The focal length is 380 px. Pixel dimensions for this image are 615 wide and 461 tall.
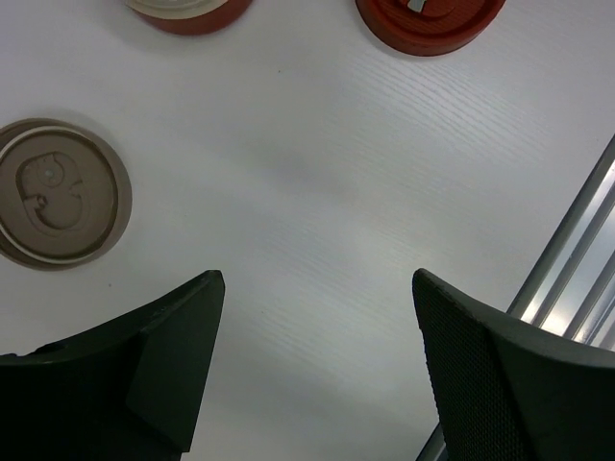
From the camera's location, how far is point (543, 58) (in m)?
0.289

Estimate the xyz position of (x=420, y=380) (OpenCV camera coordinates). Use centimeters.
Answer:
(9.1, 12.7, 31.6)

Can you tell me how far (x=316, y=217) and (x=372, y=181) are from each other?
5.3 cm

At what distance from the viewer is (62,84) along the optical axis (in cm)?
29.0

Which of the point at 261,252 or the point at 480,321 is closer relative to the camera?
the point at 480,321

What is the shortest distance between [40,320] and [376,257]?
11.16 inches

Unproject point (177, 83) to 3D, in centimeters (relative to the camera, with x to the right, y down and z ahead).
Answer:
(-10.5, -11.5, 29.0)

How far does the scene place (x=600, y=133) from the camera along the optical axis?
0.970 ft

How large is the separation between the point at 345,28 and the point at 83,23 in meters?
0.202

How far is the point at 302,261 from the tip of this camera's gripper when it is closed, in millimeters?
157

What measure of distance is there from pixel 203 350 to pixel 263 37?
0.249 m

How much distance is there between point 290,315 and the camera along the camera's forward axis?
31.0cm

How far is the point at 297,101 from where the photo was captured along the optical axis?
292mm

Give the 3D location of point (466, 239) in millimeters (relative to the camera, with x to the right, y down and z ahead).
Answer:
(125, 7, 304)

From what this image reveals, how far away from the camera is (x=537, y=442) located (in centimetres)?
6.7

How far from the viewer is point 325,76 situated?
0.290m

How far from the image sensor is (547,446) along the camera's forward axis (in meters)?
0.065

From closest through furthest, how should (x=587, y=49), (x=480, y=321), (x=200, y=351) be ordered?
(x=480, y=321) < (x=200, y=351) < (x=587, y=49)

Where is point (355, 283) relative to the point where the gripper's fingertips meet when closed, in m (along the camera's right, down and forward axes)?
(0.034, 0.024, 0.158)

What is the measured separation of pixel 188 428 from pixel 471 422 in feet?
0.263

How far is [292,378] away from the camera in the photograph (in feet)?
1.037

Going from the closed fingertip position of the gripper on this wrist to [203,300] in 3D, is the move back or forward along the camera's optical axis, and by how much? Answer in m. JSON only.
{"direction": "back", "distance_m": 0.025}

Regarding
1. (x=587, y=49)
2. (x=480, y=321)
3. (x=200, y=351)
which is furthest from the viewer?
(x=587, y=49)

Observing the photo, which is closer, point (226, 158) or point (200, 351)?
point (200, 351)

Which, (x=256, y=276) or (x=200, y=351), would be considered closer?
(x=200, y=351)

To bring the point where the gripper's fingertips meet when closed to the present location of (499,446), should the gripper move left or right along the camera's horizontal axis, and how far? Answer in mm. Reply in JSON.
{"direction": "right", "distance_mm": 39}
